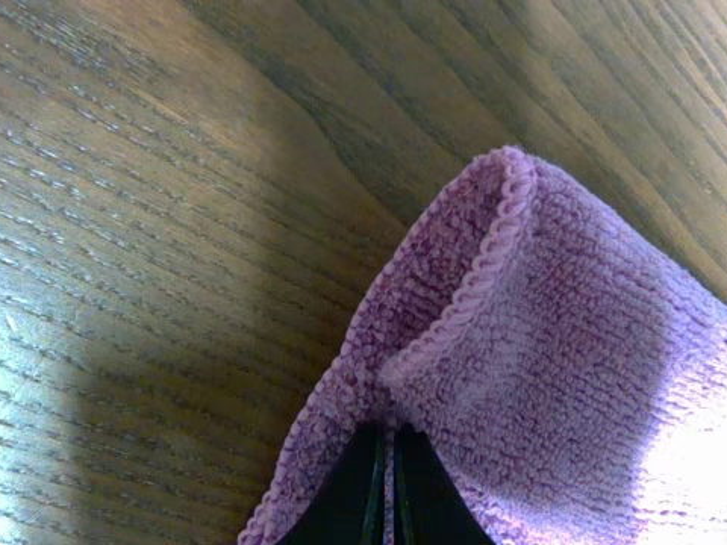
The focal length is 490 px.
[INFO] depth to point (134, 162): 8.6 centimetres
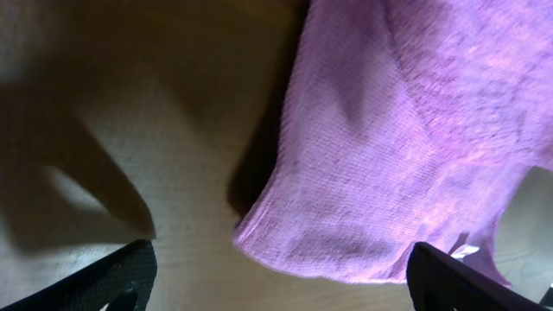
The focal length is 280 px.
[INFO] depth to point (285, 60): 10.3 centimetres
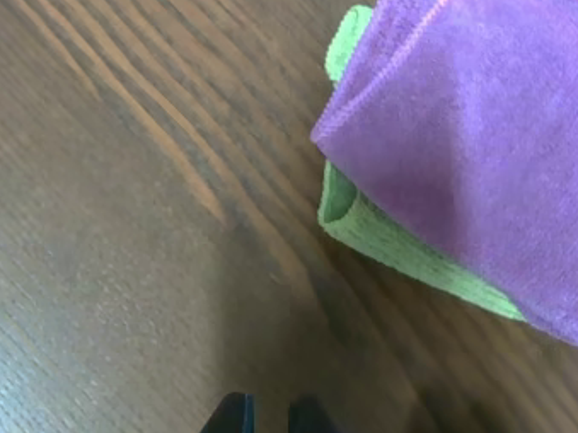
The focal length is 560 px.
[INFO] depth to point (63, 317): 21.1 centimetres
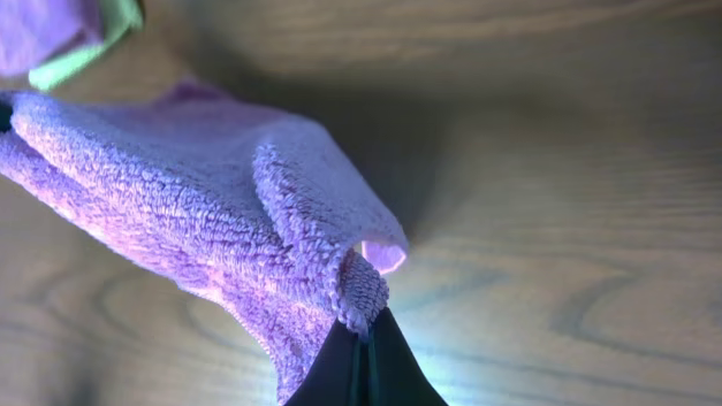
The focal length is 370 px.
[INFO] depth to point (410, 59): 31.4 centimetres
